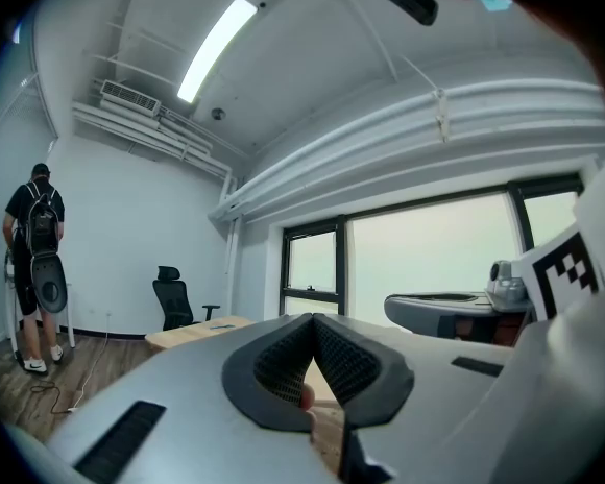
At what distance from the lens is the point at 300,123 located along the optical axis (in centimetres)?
182.2

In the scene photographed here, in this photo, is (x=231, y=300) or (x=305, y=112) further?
(x=231, y=300)

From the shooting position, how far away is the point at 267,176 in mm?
1351

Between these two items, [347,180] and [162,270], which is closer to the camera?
[347,180]

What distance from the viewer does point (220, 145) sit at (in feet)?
7.537

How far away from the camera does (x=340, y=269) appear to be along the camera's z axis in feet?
5.072

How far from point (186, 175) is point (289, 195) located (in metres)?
1.861

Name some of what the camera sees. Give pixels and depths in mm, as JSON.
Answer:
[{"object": "table", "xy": [197, 333], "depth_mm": 767}]

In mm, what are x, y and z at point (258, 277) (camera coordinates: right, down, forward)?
(-589, 479, 2028)

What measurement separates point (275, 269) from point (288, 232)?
1.796ft

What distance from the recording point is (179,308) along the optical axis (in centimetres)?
155.3

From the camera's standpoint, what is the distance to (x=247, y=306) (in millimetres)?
2082

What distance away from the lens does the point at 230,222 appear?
267.9 cm

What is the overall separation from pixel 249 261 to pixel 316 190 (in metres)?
1.386

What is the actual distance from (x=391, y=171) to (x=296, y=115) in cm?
159.9

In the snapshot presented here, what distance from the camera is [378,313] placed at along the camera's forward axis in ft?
4.377

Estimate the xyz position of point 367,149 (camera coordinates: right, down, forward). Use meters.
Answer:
(0.463, -0.662, 0.975)
